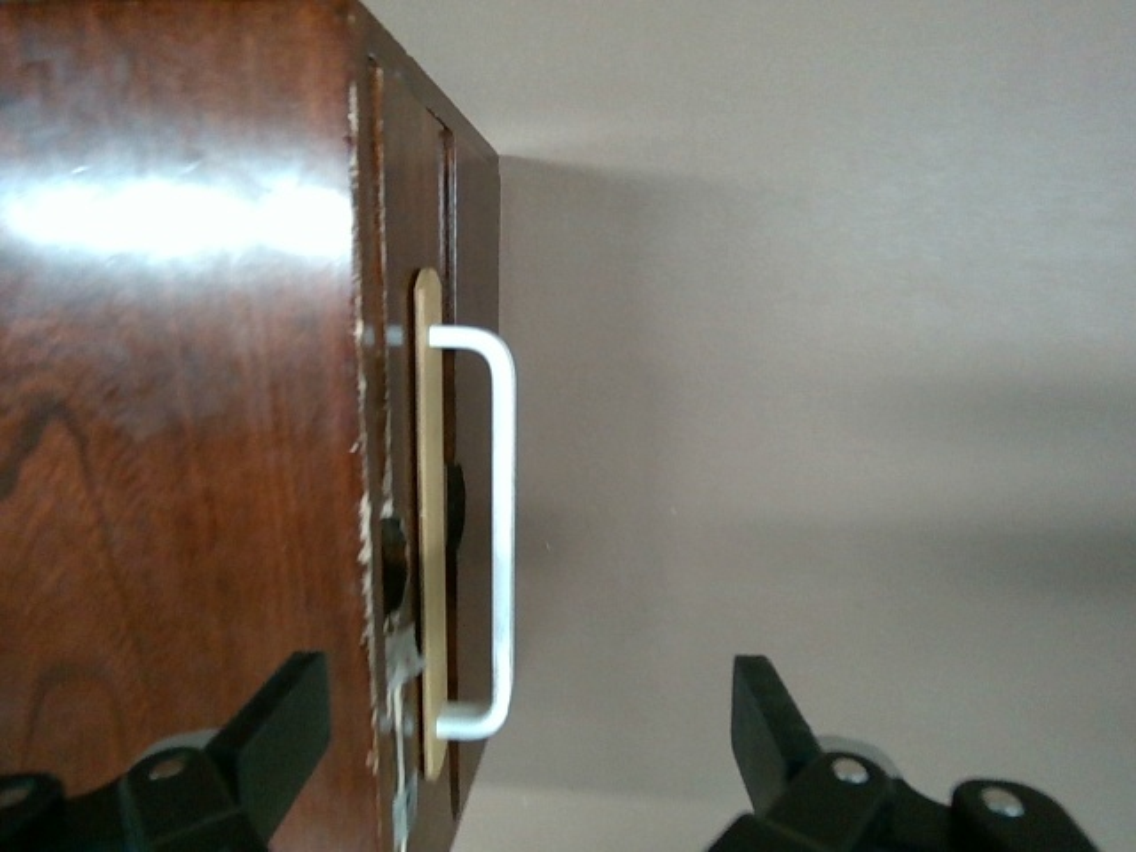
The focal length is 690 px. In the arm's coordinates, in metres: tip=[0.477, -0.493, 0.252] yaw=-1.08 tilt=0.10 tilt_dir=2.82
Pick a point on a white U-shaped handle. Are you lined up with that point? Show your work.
White U-shaped handle: pixel (458, 719)
Where the gripper would land: (588, 469)
Offset right in the image: about -0.046 m
Offset up in the image: about -0.071 m
Image right, in the arm's axes = (cos(yaw), sin(yaw)) = (cos(-1.08), sin(-1.08)) = (0.471, -0.882)
Image up, in the arm's axes = (-sin(yaw), cos(yaw)) = (0.882, 0.471)
Move = offset right * image right + offset up * image up = -0.046 * (0.471, -0.882) + (-0.071) * (0.882, 0.471) = (-0.084, 0.007) m
Target = tip + move = (0.477, -0.493) + (-0.084, 0.007) = (0.393, -0.486) m
Length of the move = sqrt((-0.084)^2 + 0.007^2) = 0.084 m
Lined up (within 0.02 m)? 0.084 >= 0.02, so no
